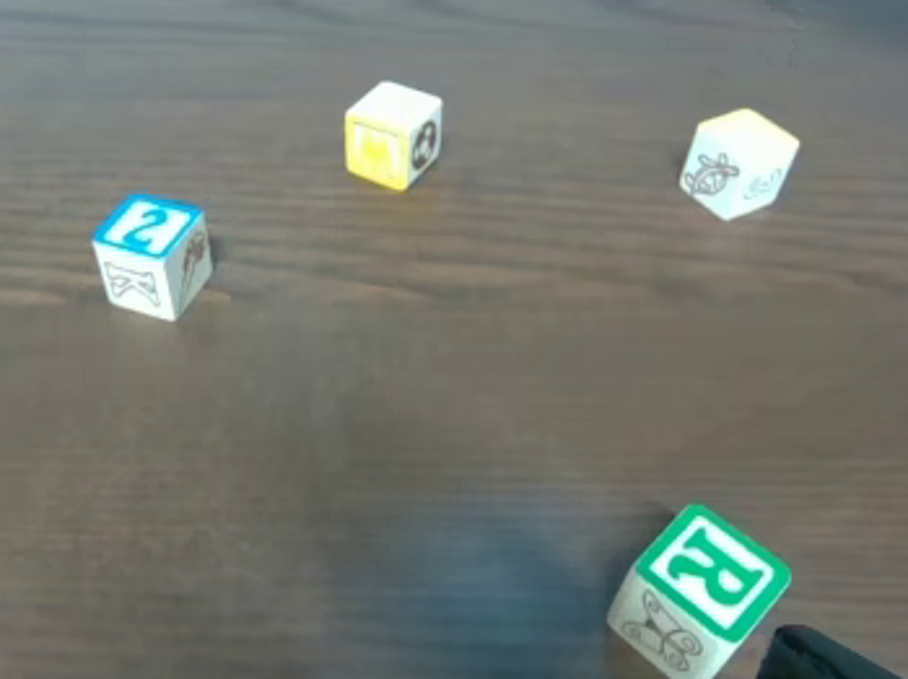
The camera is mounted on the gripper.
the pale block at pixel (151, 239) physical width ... 43 millimetres.
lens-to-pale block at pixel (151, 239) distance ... 287 millimetres.
